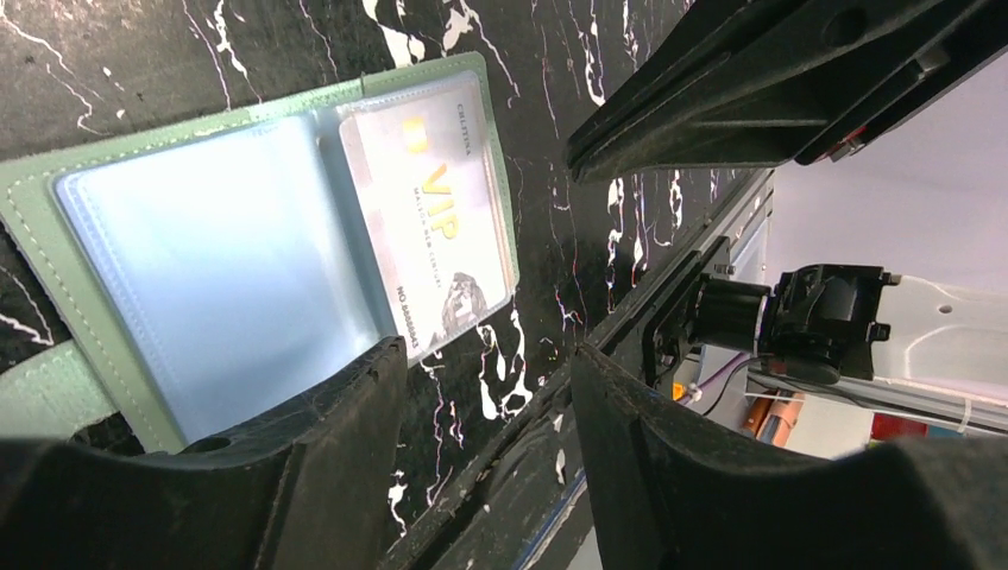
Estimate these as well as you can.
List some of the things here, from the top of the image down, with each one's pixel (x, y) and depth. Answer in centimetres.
1. white VIP card: [420, 162], 17.4 cm
2. green wallet: [208, 272], 13.3 cm

